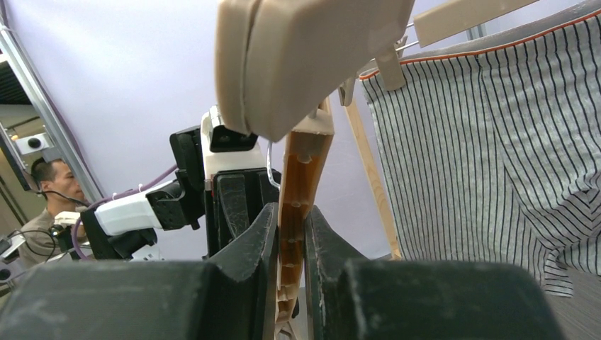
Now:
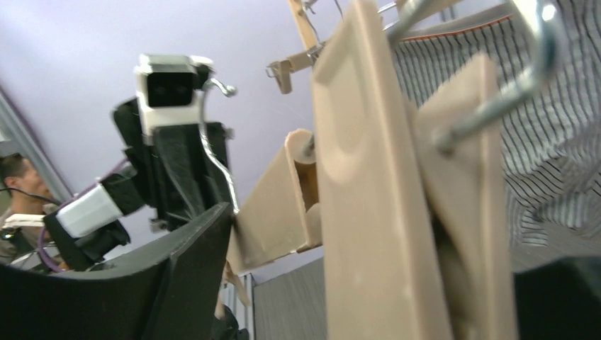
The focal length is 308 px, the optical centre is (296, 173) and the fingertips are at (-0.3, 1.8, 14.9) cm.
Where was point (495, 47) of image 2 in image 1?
[516, 70]
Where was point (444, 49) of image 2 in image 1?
[463, 71]
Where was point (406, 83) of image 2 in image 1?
[420, 107]
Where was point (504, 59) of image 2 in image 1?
[526, 83]
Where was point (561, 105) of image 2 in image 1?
[589, 134]
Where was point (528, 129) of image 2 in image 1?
[552, 158]
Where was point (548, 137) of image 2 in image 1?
[575, 168]
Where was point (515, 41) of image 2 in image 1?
[539, 64]
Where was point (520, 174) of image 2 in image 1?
[543, 209]
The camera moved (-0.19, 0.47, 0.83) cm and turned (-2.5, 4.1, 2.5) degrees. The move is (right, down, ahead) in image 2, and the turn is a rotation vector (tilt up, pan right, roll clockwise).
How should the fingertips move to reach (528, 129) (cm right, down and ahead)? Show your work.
In image 1: (552, 158)
Lens distortion: too large to triangulate
Depth by eye ≈ 27.5 cm
Right of the camera ≈ 21.0 cm
Down from the camera ≈ -4.0 cm
From the fingertips = (right, down, depth) - fingertips = (21.0, -4.0, 27.5) - (-0.3, 1.8, 14.9) = (21.3, -5.8, 12.6) cm
Is that point where the fingertips would close? no
